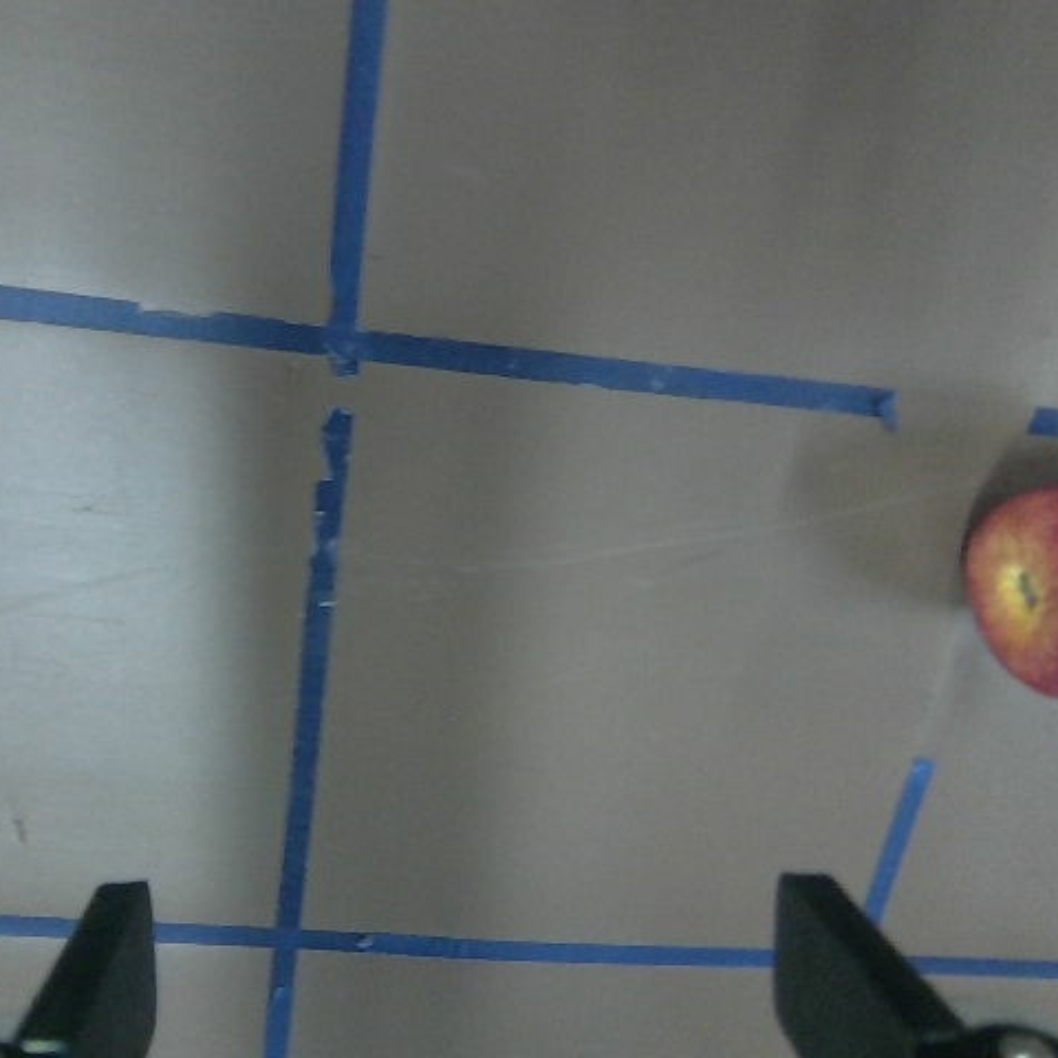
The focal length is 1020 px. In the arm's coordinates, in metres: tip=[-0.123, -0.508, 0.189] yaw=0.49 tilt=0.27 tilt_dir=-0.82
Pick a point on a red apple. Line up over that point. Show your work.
Red apple: at (1021, 549)
Spot straight below the gripper: (373, 496)
Error right in the image: about 0.221 m
Error up in the image: about -0.021 m
Image right, in the arm's axes = (cos(yaw), sin(yaw)) = (cos(0.49), sin(0.49)) = (0.882, 0.471)
Image up, in the arm's axes = (-sin(yaw), cos(yaw)) = (-0.471, 0.882)
Move = error right * image right + error up * image up = 0.221 * (0.882, 0.471) + (-0.021) * (-0.471, 0.882) = (0.205, 0.086) m
Goal = tip + move = (-0.123, -0.508) + (0.205, 0.086) = (0.082, -0.422) m
Length of the move = sqrt(0.205^2 + 0.086^2) = 0.222 m
Lined up before the move (within 0.02 m)? 0.222 >= 0.02, so no
